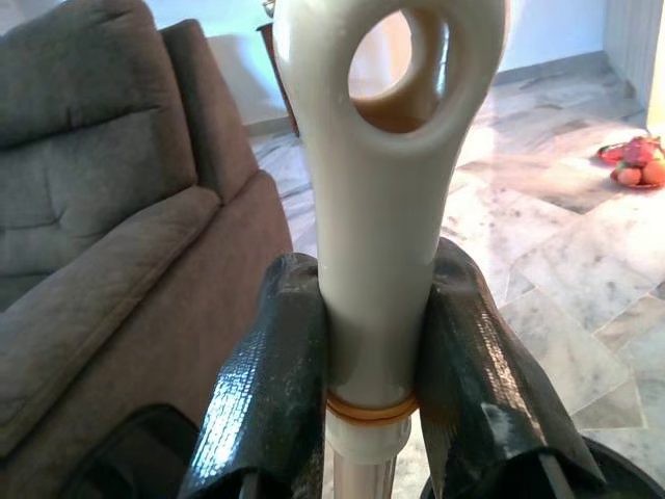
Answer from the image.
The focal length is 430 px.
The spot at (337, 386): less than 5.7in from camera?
yes
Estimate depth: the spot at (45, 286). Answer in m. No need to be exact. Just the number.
0.75
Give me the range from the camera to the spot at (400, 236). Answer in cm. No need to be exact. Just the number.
7
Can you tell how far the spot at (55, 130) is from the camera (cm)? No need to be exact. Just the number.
90
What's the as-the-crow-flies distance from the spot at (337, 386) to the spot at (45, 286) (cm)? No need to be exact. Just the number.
84
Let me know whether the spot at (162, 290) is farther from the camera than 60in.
no
